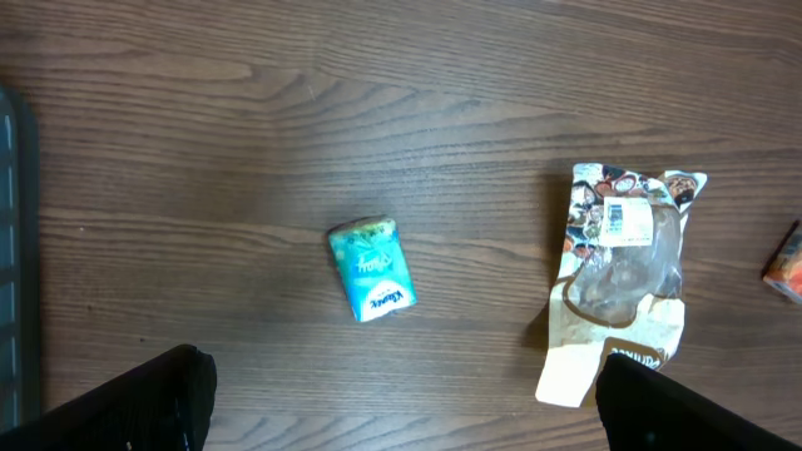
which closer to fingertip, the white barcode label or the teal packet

The teal packet

